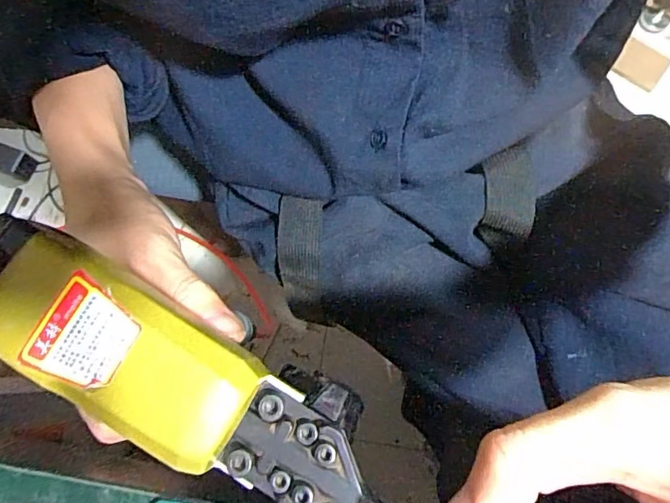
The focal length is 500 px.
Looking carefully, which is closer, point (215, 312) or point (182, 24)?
point (215, 312)

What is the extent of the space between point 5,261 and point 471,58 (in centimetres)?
23.5

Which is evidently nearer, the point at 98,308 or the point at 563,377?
the point at 98,308

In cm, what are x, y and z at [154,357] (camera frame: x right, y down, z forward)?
(-5.4, 3.1, 15.4)

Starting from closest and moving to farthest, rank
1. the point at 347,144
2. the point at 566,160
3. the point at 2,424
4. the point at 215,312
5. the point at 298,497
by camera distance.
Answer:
1. the point at 298,497
2. the point at 215,312
3. the point at 347,144
4. the point at 566,160
5. the point at 2,424

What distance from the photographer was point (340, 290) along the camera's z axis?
36.4 cm

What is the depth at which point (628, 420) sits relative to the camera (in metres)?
0.136

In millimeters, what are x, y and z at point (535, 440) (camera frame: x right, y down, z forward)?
(55, 51, 140)

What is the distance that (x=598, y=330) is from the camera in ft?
1.063

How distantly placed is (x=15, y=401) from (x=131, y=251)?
1.305ft

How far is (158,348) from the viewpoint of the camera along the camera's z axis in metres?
0.155

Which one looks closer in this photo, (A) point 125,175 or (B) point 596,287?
(A) point 125,175

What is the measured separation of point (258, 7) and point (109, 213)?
11.6 cm

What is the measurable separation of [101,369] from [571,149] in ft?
1.021

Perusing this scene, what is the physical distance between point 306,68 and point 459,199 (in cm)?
12.6

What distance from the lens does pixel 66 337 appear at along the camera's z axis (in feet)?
0.512

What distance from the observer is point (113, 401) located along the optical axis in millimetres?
152

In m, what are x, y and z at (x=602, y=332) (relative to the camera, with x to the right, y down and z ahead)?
(0.172, 0.051, 0.322)

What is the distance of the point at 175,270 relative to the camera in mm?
208

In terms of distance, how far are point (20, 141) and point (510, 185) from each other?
1.050 m

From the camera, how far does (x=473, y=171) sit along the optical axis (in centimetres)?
31.8

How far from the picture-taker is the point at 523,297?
352 mm

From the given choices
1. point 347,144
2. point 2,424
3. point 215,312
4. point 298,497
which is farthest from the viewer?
point 2,424
